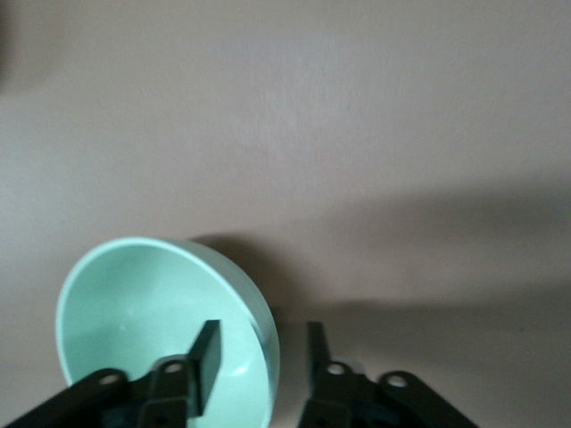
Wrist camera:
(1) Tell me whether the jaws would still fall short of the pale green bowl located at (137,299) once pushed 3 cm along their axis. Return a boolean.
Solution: true
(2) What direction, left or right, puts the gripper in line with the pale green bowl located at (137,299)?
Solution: left
